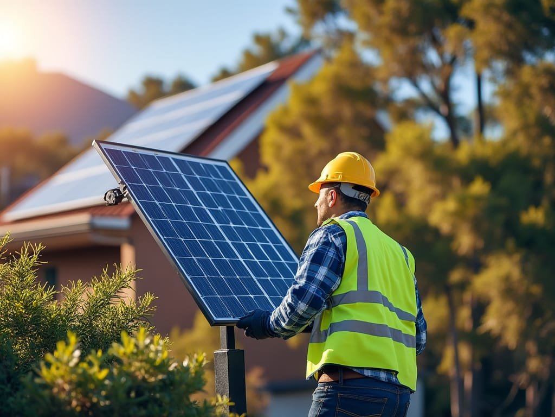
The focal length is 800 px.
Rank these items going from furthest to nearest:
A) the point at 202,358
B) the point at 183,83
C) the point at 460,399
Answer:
the point at 183,83, the point at 460,399, the point at 202,358

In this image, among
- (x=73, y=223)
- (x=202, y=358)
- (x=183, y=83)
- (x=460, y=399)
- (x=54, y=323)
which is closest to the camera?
(x=202, y=358)

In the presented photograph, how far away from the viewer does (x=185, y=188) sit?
4.94 metres

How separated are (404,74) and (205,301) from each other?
34.1ft

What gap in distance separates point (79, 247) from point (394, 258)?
998cm

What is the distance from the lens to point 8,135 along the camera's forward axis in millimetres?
30828

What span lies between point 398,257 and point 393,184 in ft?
30.1

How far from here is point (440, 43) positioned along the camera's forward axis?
13.5 meters

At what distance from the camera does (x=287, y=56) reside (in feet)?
116

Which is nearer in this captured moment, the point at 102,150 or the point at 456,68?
the point at 102,150

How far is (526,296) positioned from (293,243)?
11.7ft

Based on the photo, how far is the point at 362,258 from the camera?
388 cm

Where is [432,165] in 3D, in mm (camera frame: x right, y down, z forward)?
(2364, -658, 12156)

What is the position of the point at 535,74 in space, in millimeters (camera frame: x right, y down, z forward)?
(4006, -2072, 12344)

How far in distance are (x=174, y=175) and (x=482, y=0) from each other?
342 inches

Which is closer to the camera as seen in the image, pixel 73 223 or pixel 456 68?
pixel 73 223

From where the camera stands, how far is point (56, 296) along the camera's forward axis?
12.1 metres

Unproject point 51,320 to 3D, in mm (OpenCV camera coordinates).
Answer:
(-1135, 561, 3990)

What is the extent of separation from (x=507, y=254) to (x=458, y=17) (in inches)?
159

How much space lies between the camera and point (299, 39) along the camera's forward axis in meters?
37.6

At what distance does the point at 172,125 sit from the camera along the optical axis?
14070 millimetres

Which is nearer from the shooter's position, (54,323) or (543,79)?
(54,323)

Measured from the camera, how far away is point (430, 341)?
14.9m
